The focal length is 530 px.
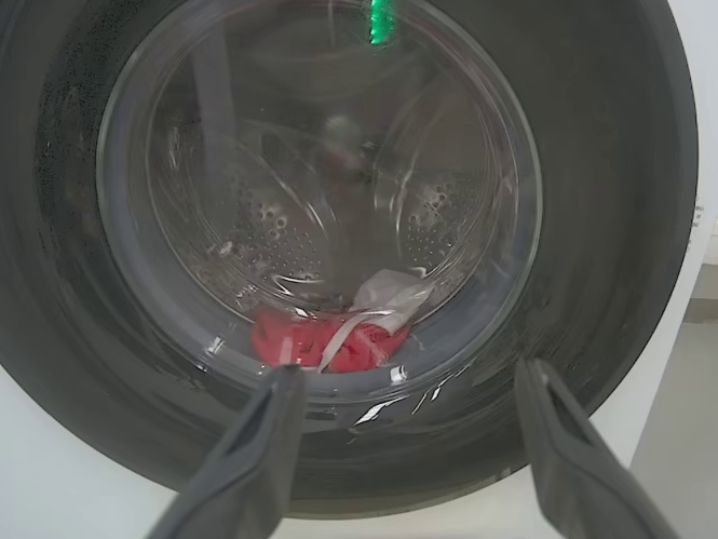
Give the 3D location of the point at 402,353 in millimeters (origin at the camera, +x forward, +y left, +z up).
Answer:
(447, -37, -73)

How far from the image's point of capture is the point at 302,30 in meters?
0.339

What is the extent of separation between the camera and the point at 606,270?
13.31 inches

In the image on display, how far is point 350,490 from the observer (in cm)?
40.7

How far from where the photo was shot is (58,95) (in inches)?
12.48

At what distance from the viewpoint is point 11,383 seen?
0.412 metres

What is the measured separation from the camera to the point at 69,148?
0.339 metres

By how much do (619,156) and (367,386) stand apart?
26.3 cm

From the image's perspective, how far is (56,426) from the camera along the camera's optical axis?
1.409 ft

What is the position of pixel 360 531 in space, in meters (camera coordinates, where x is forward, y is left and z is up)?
(0.488, -0.001, -0.247)

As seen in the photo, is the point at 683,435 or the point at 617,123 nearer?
the point at 617,123

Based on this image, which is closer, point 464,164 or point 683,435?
point 464,164

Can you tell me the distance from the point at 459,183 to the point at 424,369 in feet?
0.508

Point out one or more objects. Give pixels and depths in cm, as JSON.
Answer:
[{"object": "clothes", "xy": [325, 339], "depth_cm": 46.3}]

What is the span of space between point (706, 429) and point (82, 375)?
0.944 meters

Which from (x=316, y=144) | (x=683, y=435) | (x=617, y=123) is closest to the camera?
(x=617, y=123)

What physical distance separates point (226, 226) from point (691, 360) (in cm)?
103.7

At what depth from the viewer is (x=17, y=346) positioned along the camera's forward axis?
361mm
